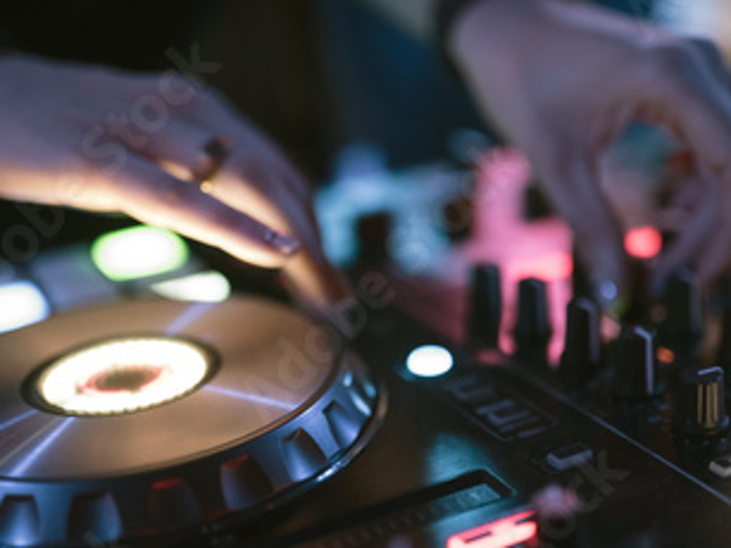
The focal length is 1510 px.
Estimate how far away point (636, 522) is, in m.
0.40
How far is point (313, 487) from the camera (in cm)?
41.6
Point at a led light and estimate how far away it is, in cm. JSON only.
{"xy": [122, 375], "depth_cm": 45.7}
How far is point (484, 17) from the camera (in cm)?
60.6
